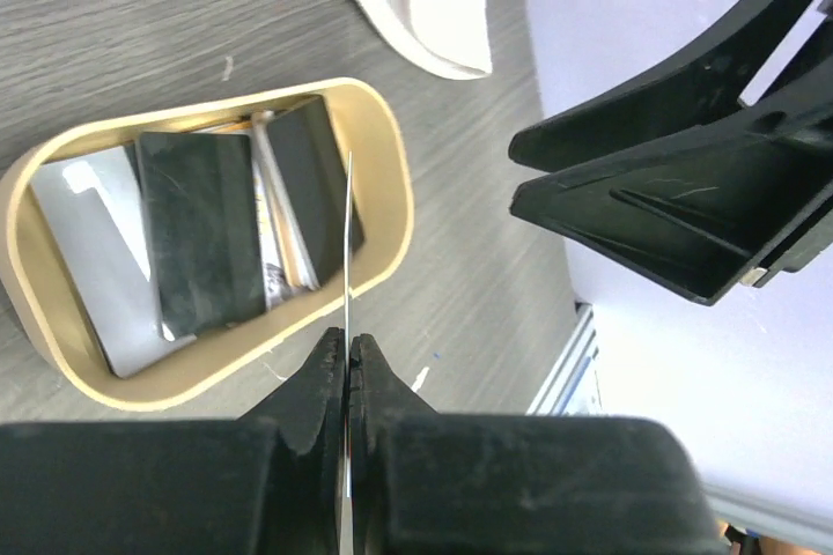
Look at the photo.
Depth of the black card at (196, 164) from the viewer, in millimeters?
209 mm
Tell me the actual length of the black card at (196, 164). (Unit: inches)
3.3 in
